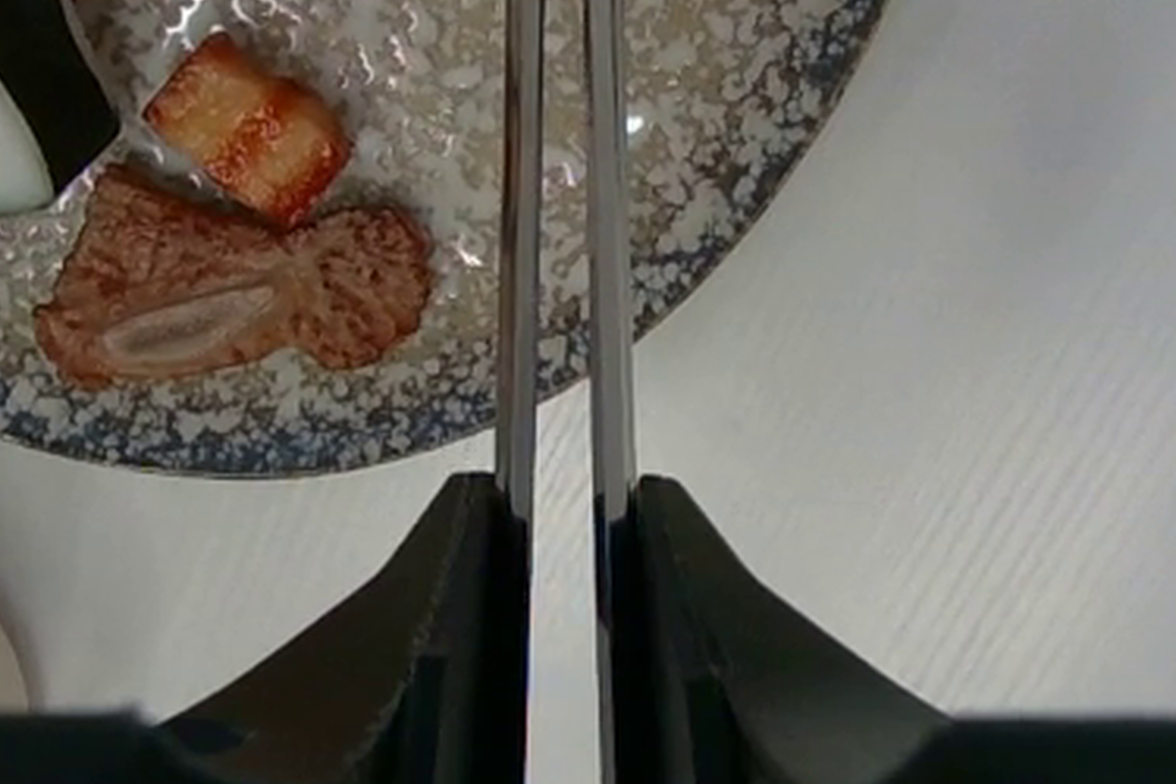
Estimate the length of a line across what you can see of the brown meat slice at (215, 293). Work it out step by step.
Actual size ≈ 7.2 cm
Endpoints: (64, 271), (418, 324)
Size in the image = √((418 - 64)² + (324 - 271)²) = 358 px
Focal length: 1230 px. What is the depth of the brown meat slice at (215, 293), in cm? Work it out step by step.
Distance = focal length · actual size / size in the image = 1230 · 7.2 / 358 = 24.7 cm
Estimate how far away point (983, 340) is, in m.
0.257
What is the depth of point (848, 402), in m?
0.263
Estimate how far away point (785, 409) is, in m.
0.264
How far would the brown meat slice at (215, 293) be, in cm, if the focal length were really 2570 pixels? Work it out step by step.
Distance = focal length · actual size / size in the image = 2570 · 7.2 / 358 = 51.7 cm
